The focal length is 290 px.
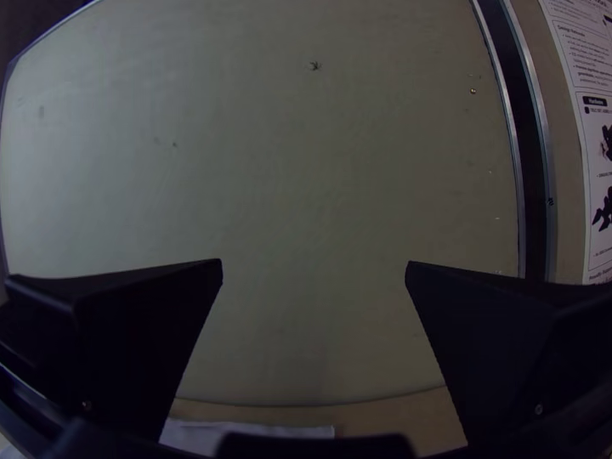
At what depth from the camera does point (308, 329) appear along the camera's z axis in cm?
52.7

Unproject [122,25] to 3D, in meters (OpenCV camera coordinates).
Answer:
(-0.467, -0.485, 0.485)

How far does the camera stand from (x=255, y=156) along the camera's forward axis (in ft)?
1.634

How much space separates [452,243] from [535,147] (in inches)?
10.75

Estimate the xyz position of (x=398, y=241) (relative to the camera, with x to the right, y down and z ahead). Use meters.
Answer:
(0.160, 0.024, 0.494)

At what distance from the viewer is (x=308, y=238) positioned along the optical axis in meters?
0.507

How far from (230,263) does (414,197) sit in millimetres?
349

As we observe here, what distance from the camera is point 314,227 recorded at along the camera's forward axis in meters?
0.503

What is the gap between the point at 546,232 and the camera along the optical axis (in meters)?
0.457

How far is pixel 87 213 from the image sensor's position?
1.792ft

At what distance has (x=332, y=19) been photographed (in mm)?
452

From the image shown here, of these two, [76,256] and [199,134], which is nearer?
[199,134]

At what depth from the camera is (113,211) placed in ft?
1.766

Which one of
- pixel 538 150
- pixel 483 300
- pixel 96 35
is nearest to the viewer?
pixel 483 300

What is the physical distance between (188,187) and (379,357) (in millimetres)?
489

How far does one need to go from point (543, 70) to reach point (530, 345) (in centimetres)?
68.4

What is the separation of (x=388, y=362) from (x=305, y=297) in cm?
21.4

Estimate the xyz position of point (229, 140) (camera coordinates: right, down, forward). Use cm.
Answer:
(-13.9, -15.8, 49.9)

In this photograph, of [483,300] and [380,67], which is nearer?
[483,300]

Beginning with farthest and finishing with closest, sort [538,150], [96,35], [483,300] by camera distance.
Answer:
1. [96,35]
2. [538,150]
3. [483,300]

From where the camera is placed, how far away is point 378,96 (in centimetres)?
46.5

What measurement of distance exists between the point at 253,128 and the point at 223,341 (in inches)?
16.45

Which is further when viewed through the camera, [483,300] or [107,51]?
[107,51]
